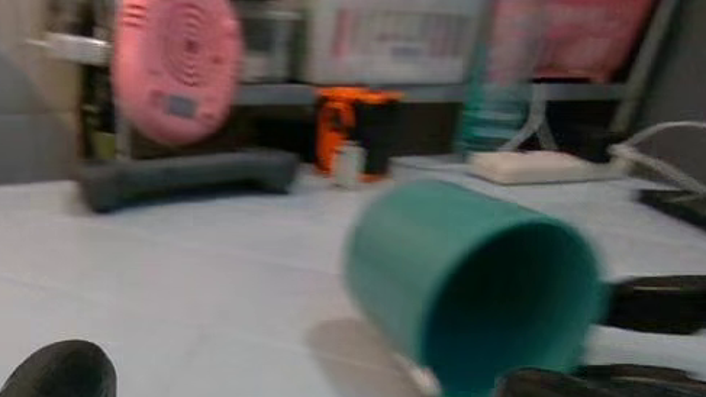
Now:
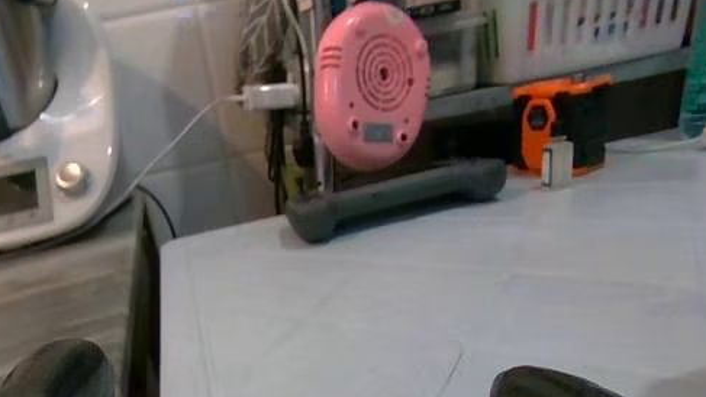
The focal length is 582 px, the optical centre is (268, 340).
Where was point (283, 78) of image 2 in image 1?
[93, 32]
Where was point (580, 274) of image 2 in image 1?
[340, 272]
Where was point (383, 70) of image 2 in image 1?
[189, 42]
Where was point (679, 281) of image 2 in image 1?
hidden
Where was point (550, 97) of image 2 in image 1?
[347, 103]
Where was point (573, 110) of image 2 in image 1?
[365, 119]
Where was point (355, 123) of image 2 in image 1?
[156, 93]
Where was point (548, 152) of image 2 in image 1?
[338, 154]
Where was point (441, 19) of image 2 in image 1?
[254, 4]
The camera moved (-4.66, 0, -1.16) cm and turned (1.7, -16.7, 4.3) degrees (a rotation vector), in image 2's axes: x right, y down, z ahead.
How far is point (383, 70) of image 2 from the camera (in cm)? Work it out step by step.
Same point in image 1: (189, 42)
Lens distortion: small
Corrected for the turn = (189, 42) rotated by (-1.7, 16.7, -4.3) degrees = (338, 64)
Shift in x = 338 − 383 = -45 px
Pixels from centre = 338 − 268 = 70 px
Depth = (focal length × move right − pixels from centre × move ahead) / shift = (582 × (-4.66) − 70 × (-1.16)) / (-45) = (-2712.12 − (-81.2)) / (-45) = -2630.92 / (-45) = 58.5 cm
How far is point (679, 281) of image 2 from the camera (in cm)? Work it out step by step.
Same point in image 1: hidden, so can't triangulate
Estimated depth ≈ 34.0 cm
